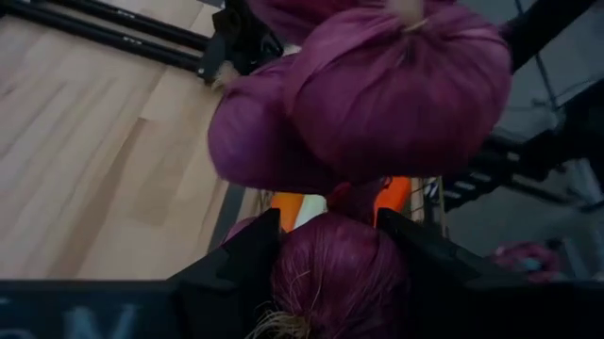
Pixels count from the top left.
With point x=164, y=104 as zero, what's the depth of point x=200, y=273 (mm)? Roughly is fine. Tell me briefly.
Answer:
Close to -412 mm.
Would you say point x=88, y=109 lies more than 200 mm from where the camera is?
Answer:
yes
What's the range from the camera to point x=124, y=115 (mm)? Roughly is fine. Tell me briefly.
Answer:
Looks like 446 mm.
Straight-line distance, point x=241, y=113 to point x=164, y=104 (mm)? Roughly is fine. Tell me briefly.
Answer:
approx 435 mm
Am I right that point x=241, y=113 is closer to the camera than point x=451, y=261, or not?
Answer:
no
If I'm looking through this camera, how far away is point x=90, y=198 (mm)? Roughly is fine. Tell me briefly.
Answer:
About 380 mm from the camera.
